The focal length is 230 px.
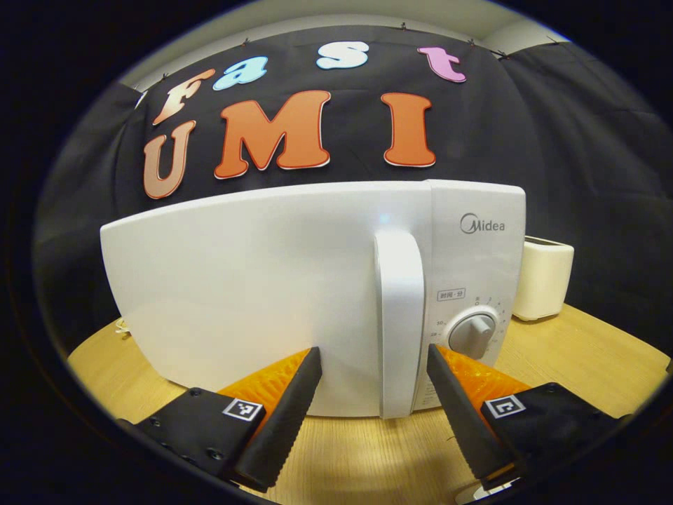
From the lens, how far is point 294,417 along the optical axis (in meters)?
0.080

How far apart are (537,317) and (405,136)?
2.021 feet

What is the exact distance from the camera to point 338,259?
0.417 feet

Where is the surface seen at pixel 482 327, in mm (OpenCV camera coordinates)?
(95, 57, 117)

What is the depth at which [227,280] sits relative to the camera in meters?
0.136

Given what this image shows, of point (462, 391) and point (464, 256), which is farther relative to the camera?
point (464, 256)

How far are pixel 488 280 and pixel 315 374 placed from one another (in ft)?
0.451

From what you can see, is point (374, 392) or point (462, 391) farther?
point (374, 392)

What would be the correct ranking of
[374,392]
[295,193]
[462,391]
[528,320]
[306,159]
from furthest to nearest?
[306,159], [528,320], [374,392], [295,193], [462,391]

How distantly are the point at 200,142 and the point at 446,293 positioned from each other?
851 mm

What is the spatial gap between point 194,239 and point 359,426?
0.238 meters

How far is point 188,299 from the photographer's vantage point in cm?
14.3

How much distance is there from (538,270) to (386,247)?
1.143 feet

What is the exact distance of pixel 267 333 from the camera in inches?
5.58

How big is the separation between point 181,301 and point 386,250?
16.1cm

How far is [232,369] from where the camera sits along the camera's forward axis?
0.506 ft

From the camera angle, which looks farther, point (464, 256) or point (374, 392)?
point (374, 392)

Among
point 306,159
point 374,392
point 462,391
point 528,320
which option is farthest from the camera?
point 306,159

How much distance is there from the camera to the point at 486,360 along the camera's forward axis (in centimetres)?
13.6

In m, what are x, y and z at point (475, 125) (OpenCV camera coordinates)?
(0.400, -0.446, 0.476)

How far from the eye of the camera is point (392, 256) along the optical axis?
0.351 feet

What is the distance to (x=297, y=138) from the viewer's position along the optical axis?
0.578 metres

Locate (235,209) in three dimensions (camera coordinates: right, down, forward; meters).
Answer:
(-0.063, -0.030, 0.126)
